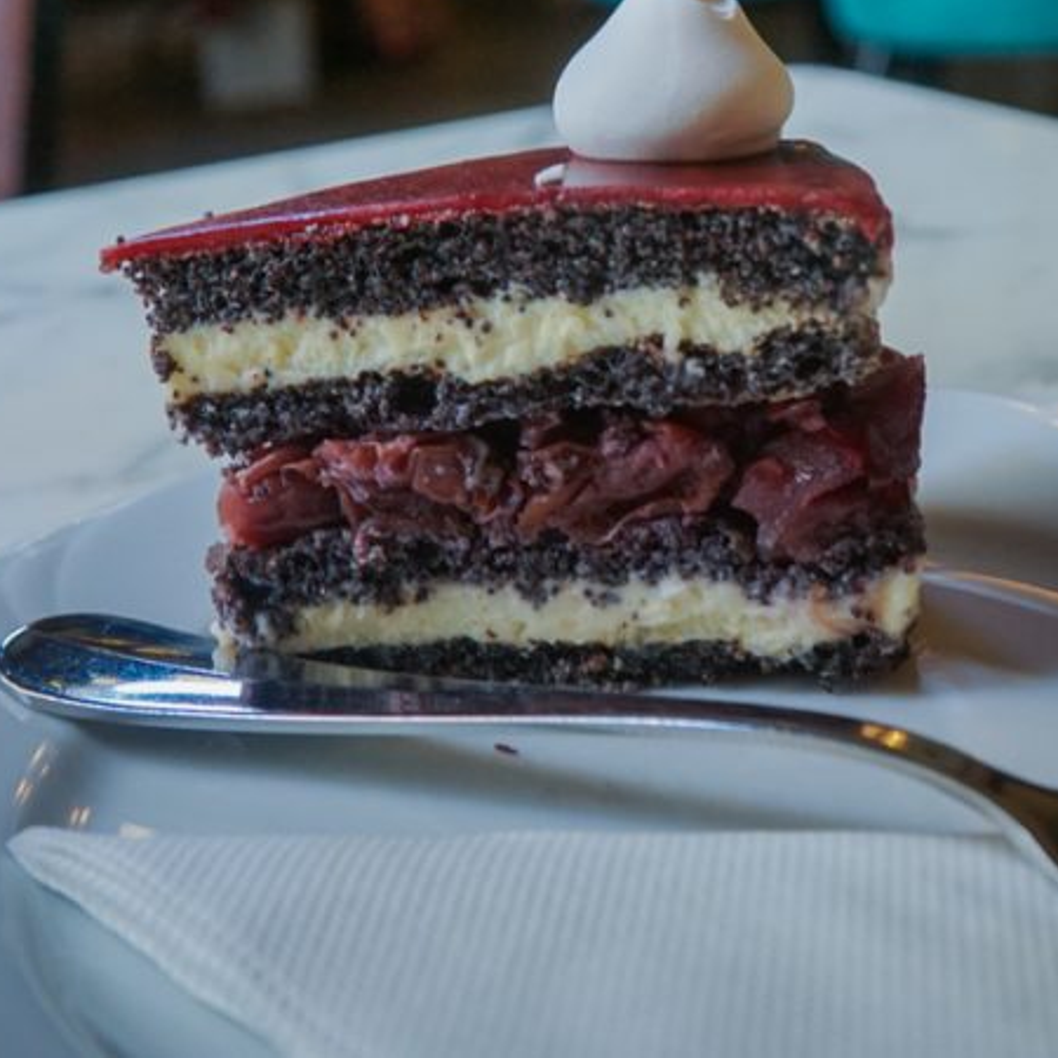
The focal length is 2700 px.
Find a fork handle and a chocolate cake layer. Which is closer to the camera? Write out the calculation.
Fork handle: at (414, 699), depth ≈ 27.7 cm
Chocolate cake layer: at (516, 264), depth ≈ 32.0 cm
Compare the depths: 27.7 < 32.0
Closer to the camera: fork handle
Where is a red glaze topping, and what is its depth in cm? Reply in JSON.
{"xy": [520, 191], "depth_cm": 31.8}
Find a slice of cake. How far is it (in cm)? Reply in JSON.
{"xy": [556, 414], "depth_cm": 32.2}
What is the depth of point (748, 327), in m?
0.317
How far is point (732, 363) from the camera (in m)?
0.319
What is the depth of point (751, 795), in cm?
27.1
